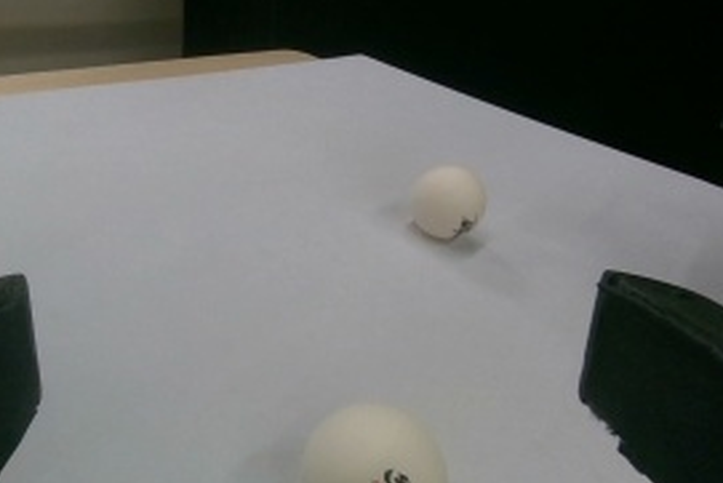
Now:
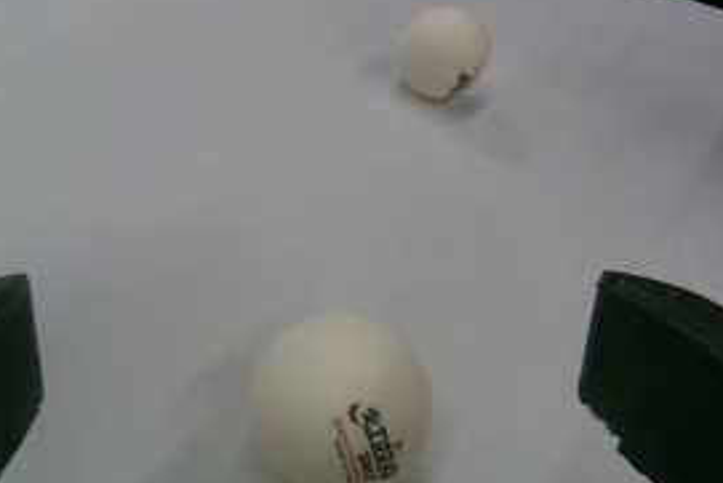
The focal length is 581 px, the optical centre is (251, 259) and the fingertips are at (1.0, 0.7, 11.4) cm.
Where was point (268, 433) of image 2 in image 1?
out of view
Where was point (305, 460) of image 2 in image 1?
out of view
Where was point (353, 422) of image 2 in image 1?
out of view
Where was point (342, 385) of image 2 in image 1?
[379, 455]
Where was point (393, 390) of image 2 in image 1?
[418, 465]
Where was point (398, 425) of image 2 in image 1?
out of view
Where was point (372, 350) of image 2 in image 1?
[402, 431]
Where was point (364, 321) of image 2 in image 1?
[393, 410]
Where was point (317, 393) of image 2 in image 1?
[358, 462]
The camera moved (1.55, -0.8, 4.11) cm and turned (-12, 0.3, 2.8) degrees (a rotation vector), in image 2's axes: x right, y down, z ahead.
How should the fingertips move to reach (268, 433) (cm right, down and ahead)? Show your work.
In image 1: out of view, so can't triangulate
Depth by eye ≈ 12.1 cm
Right of the camera = (x - centre x) * depth / focal length = (268 - 251) * 12.1 / 581 = 0.4 cm
Down from the camera = (y - centre y) * depth / focal length = (433 - 259) * 12.1 / 581 = 3.6 cm
From the fingertips = (right, down, depth) - fingertips = (0.4, 3.6, 12.1) - (1.0, 0.7, 11.4) = (-0.6, 2.9, 0.7) cm
Is that point where the fingertips would close? no
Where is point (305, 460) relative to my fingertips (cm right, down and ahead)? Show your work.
In image 1: out of view, so can't triangulate
Depth by eye ≈ 11.6 cm
Right of the camera = (x - centre x) * depth / focal length = (305 - 251) * 11.6 / 581 = 1.1 cm
Down from the camera = (y - centre y) * depth / focal length = (460 - 259) * 11.6 / 581 = 4.0 cm
From the fingertips = (right, down, depth) - fingertips = (1.1, 4.0, 11.6) - (1.0, 0.7, 11.4) = (0.1, 3.3, 0.2) cm
Is that point where the fingertips would close? no
